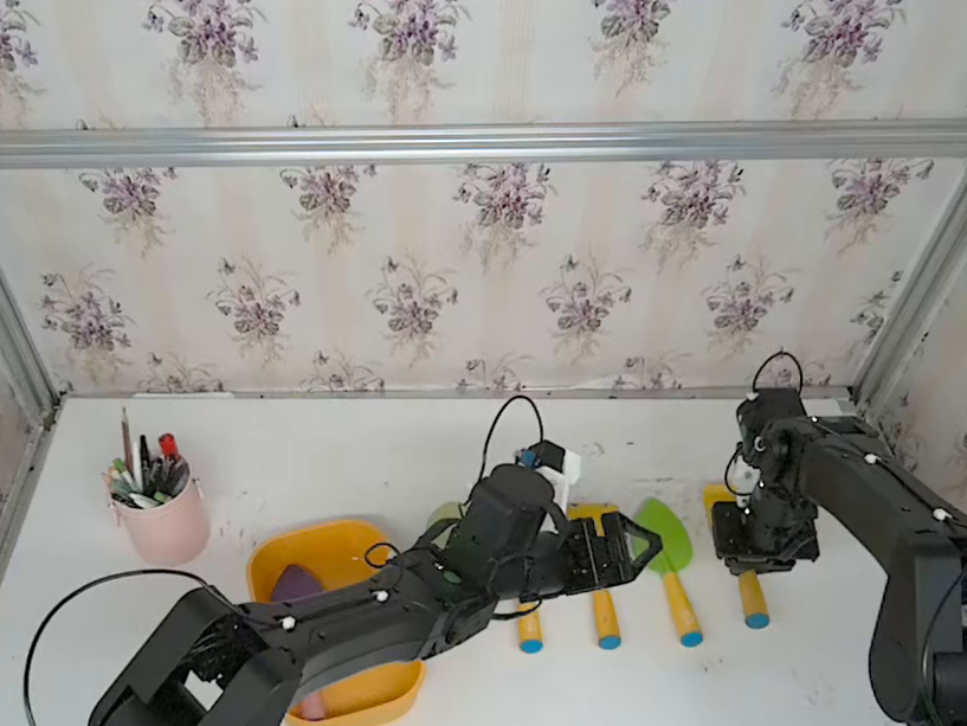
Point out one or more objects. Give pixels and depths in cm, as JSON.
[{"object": "pink pen cup", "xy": [154, 498], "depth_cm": 95.8}]
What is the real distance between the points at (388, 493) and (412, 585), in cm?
46.6
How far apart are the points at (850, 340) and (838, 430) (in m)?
0.558
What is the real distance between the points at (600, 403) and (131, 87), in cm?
72.6
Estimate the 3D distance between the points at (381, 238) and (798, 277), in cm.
55.3
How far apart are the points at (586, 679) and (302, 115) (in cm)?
70.9
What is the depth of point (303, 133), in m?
0.983
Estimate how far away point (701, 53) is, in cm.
92.3
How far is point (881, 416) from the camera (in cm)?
126.0
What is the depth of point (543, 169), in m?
1.026
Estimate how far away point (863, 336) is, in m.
1.213
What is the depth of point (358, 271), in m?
1.118
